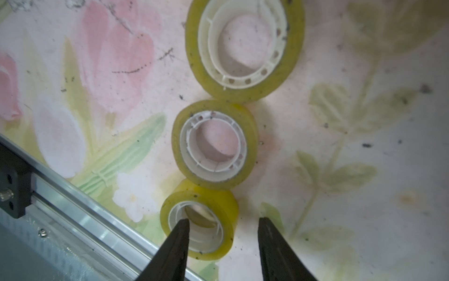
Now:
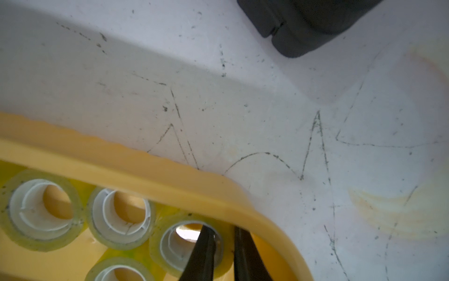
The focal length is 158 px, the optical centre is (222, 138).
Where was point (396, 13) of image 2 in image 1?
out of view
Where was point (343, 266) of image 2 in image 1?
out of view
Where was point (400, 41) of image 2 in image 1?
out of view
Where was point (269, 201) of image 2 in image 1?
out of view
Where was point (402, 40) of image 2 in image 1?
out of view
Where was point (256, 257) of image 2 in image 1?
on the gripper
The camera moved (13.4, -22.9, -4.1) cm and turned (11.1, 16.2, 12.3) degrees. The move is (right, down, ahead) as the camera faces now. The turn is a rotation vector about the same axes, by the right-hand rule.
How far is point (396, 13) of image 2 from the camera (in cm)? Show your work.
Match in image 1: out of view, so can't triangulate
Estimated depth ≈ 11.3 cm
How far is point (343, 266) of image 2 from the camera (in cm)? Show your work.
Match in image 1: out of view, so can't triangulate
Estimated depth ≈ 13.0 cm
